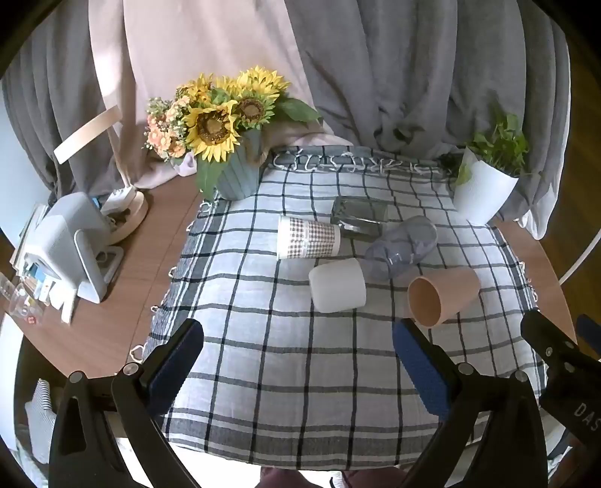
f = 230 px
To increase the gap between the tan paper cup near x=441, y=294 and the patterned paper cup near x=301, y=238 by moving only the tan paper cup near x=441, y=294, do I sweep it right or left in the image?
Right

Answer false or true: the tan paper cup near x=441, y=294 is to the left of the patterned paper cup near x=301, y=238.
False

